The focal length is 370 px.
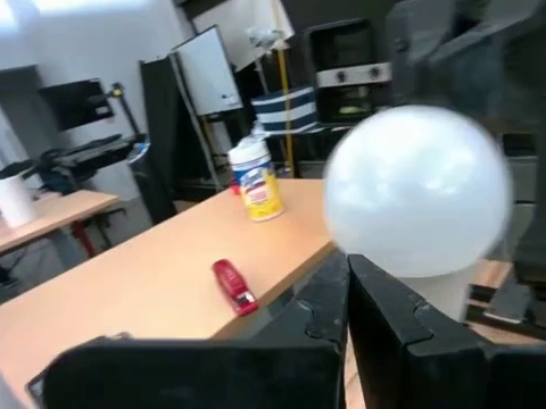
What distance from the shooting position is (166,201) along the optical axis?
1.610 metres

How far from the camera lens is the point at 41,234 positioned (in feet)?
6.553

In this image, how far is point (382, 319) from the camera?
0.218 feet

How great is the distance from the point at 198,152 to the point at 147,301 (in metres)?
2.753

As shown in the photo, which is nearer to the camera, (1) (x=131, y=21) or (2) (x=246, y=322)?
(2) (x=246, y=322)

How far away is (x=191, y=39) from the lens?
2.849 metres

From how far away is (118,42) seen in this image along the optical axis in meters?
3.081

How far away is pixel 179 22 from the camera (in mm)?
3054

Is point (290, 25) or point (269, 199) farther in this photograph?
point (290, 25)

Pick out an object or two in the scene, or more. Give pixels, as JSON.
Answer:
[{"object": "lightbulb", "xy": [418, 190]}]

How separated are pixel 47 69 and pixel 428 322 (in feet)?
11.834

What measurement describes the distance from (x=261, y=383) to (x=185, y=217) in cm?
125.4

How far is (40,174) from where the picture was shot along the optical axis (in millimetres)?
2754

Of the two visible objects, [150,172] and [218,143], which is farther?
[218,143]

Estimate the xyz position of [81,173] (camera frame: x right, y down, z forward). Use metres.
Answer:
(-1.342, -0.220, 2.715)

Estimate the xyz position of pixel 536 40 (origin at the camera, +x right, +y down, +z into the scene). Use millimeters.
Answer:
(135, -84, 175)

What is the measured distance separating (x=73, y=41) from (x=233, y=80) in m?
1.321

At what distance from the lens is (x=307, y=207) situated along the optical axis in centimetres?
103.2
